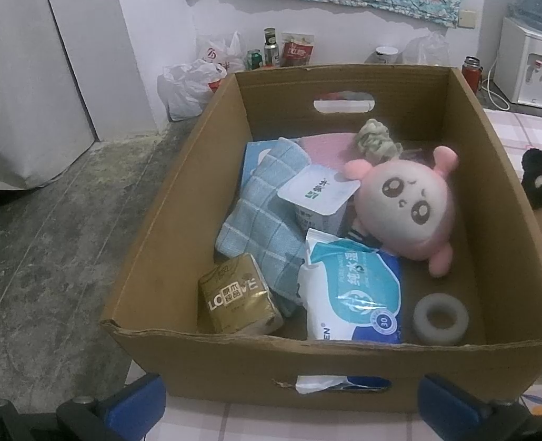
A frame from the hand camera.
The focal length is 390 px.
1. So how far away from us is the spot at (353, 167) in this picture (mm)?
About 360 mm
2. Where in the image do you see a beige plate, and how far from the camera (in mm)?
Not in view
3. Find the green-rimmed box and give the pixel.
Not visible
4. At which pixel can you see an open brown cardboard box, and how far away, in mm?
(341, 368), 209 mm
